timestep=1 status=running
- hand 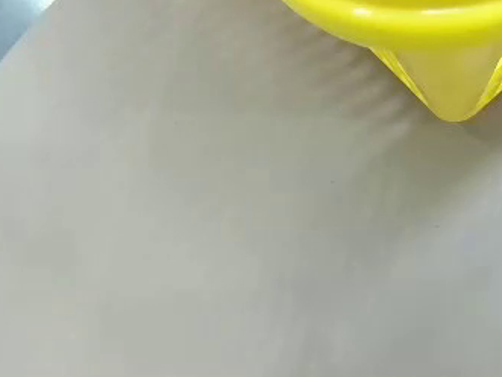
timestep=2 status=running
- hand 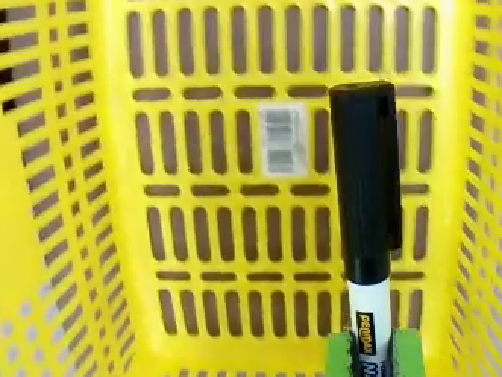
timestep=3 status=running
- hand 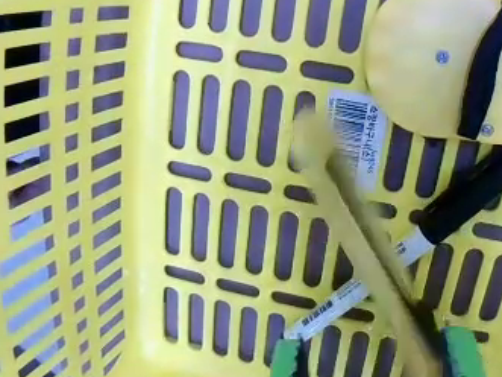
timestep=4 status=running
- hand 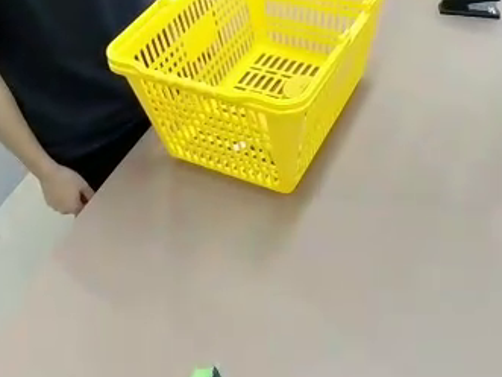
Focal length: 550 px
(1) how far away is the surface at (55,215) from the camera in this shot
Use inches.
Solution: The surface at (55,215) lies at roughly 75.6 inches from the camera.
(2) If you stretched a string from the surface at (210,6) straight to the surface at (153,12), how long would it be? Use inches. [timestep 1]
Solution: A straight line from the surface at (210,6) to the surface at (153,12) would be 1.4 inches long.
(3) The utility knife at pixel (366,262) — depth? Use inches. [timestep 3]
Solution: Relative to the camera, the utility knife at pixel (366,262) sits at a depth of 7.9 inches.
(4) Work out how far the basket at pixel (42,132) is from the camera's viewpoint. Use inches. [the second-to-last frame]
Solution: Seen from the camera, the basket at pixel (42,132) lies at a depth of 7.3 inches.
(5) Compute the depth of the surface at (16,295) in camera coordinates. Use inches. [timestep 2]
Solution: The estimated depth of the surface at (16,295) from the camera is 8.5 inches.
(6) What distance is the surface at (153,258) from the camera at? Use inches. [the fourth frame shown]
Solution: Looking through the camera, the surface at (153,258) is about 26.0 inches away.
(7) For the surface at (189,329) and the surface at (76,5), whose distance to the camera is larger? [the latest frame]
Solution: Of the two, the surface at (189,329) and the surface at (76,5), the farther is the surface at (76,5).
